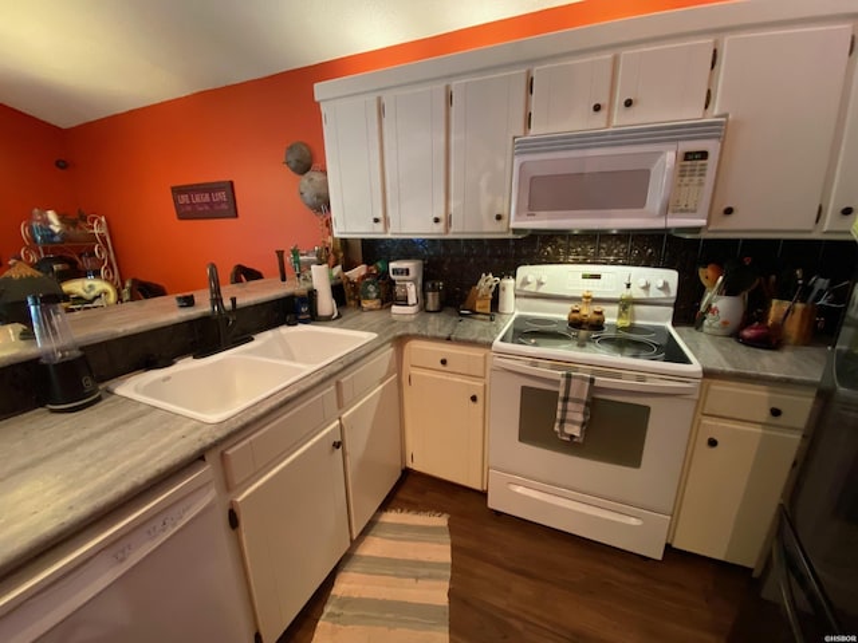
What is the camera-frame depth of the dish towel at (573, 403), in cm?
139.6
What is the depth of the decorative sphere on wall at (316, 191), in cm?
261.3
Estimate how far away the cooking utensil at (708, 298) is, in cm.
162.1
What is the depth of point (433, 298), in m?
2.070
